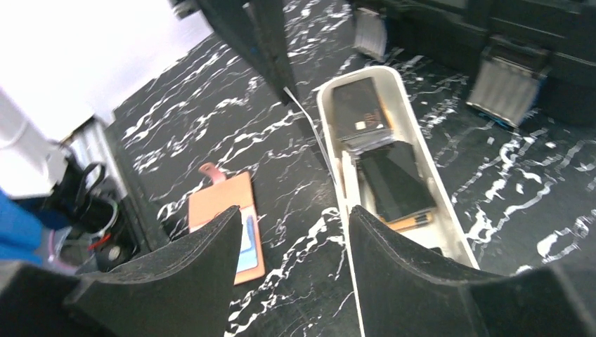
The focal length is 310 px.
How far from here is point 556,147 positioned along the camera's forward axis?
1.126 feet

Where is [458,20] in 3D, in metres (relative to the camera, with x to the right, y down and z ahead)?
(0.183, -0.173, 0.345)

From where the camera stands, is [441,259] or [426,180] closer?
[441,259]

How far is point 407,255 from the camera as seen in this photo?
84mm

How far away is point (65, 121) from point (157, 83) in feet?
0.719

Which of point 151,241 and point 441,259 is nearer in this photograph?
point 441,259

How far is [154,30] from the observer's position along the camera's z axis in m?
0.671

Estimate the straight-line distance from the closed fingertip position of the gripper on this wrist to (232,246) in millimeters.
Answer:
36

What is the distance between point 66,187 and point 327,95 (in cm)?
37.4

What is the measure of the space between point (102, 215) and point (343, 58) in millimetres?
478

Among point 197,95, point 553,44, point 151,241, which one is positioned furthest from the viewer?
point 197,95

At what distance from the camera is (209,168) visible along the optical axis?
464 millimetres

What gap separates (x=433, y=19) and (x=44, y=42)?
68.4 centimetres

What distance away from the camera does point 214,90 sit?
61.5cm

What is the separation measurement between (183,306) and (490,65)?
40.6 cm

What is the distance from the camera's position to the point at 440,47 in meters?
0.430

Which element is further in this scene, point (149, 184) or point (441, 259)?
point (149, 184)

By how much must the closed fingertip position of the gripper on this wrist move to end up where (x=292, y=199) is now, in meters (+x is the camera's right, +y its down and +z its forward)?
(-0.007, 0.019, 0.275)

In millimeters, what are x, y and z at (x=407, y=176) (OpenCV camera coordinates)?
(123, 6, 343)

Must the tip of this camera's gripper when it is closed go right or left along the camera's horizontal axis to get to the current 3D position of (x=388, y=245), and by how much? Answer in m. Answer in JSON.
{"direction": "right", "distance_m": 0.029}

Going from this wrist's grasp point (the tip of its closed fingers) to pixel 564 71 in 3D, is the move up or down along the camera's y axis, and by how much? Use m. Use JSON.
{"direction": "up", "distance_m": 0.114}

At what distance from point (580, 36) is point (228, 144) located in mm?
452

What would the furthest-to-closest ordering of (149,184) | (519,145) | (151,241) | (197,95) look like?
(197,95)
(149,184)
(151,241)
(519,145)

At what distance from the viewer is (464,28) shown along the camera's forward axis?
34.3cm

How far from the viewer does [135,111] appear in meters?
0.672

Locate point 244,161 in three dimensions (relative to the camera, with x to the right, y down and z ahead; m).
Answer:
(-0.086, -0.016, 0.488)

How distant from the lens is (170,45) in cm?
70.9
